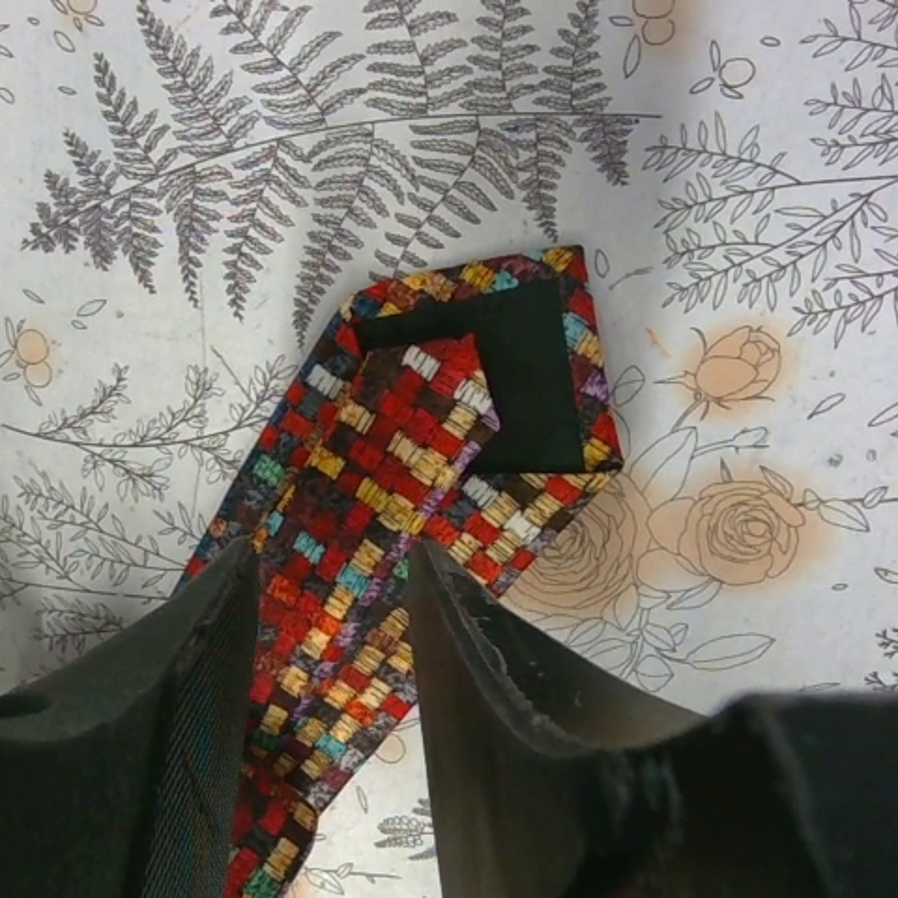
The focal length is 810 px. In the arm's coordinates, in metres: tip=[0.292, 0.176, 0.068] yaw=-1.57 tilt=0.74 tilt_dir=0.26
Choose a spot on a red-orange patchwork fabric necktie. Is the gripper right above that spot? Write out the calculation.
Red-orange patchwork fabric necktie: pixel (438, 438)
Going straight down, the gripper lands at: (382, 503)
Offset right in the picture ~ 0.013 m
Offset up in the picture ~ 0.016 m
Picture right, in the arm's axes = (cos(yaw), sin(yaw)) = (cos(-1.57), sin(-1.57)) = (0.001, -1.000)
Picture up, in the arm's axes = (-sin(yaw), cos(yaw)) = (1.000, 0.001)
Move = offset right * picture right + offset up * picture up = 0.013 * (0.001, -1.000) + 0.016 * (1.000, 0.001) = (0.016, -0.013) m
Target = tip + move = (0.292, 0.176) + (0.016, -0.013) = (0.308, 0.163) m
Length of the move = sqrt(0.016**2 + (-0.013)**2) = 0.021 m
Lined up (within 0.02 m)? 0.021 >= 0.02, so no
